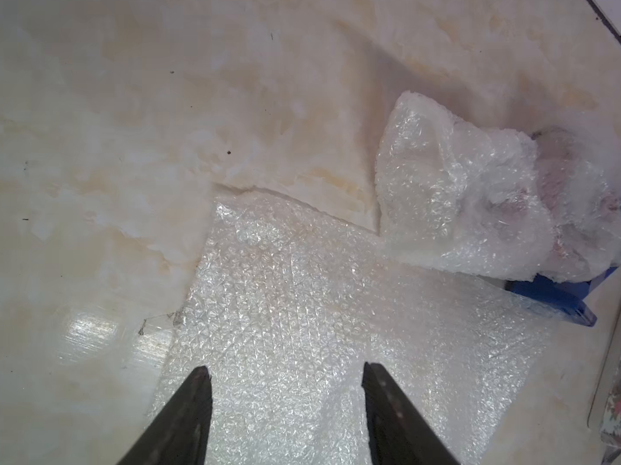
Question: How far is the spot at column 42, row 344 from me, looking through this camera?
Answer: I'd estimate 19.6 centimeters.

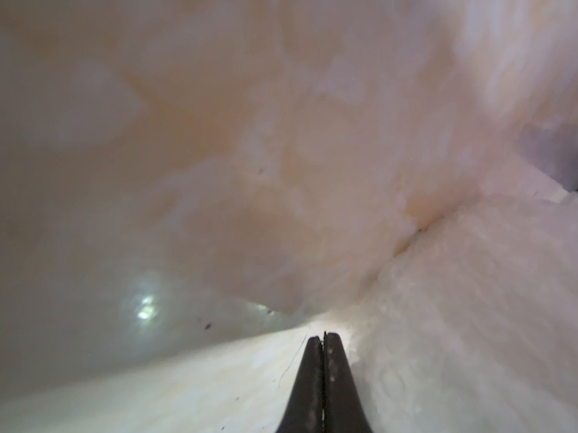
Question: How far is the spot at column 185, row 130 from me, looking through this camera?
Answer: I'd estimate 4.0 centimeters.

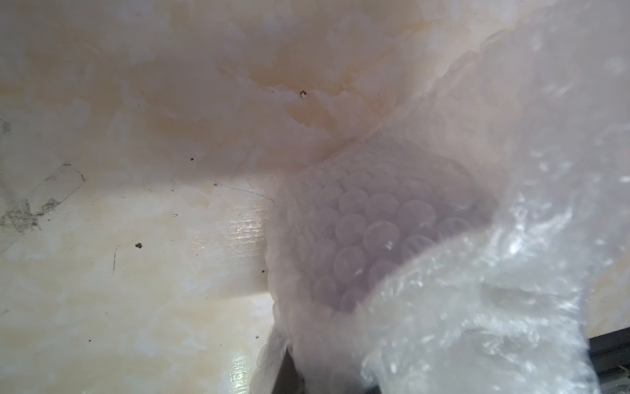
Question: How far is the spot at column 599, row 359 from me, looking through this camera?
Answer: I'd estimate 26.9 centimeters.

